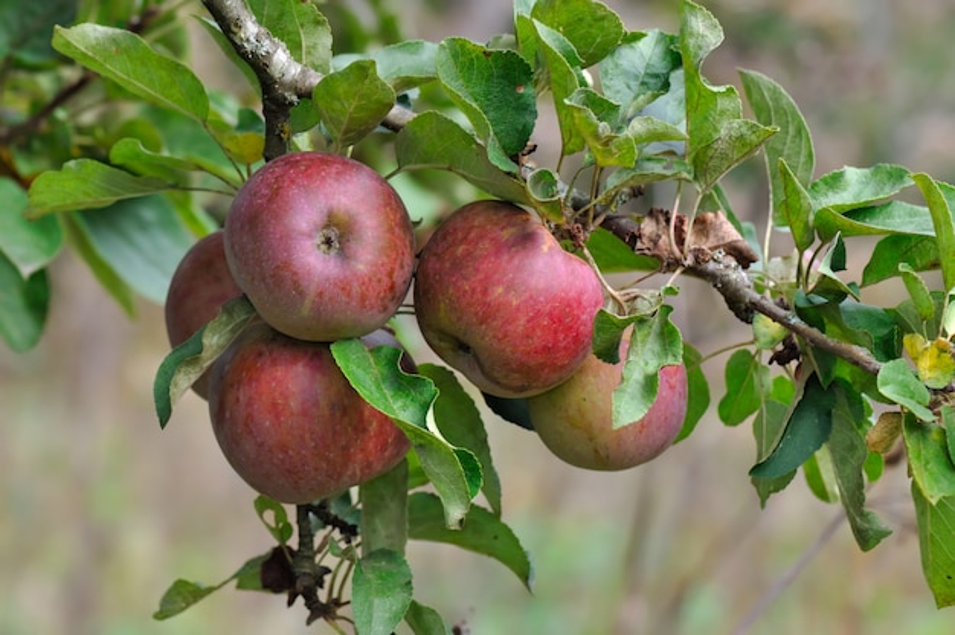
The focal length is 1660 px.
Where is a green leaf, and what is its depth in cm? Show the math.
Location: (411, 419)
Edges: (353, 339), (470, 502)
Apparent span = sqrt((470 - 353)**2 + (502 - 339)**2) = 201 px
True span ~ 7.1 cm
Distance = focal length * true span / apparent span = 1660 * 7.1 / 201 = 58.6 cm
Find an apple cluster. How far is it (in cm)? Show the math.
Location: (353, 290)
Edges: (170, 290), (682, 373)
Apparent span = sqrt((682 - 170)**2 + (373 - 290)**2) = 519 px
True span ~ 19.4 cm
Distance = focal length * true span / apparent span = 1660 * 19.4 / 519 = 62.1 cm
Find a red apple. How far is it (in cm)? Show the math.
Location: (296, 419)
Edges: (215, 362), (377, 475)
Apparent span = sqrt((377 - 215)**2 + (475 - 362)**2) = 198 px
True span ~ 7.4 cm
Distance = focal length * true span / apparent span = 1660 * 7.4 / 198 = 62.0 cm
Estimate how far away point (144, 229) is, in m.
0.890
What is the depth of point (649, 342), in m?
0.604
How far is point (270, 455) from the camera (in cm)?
62.1
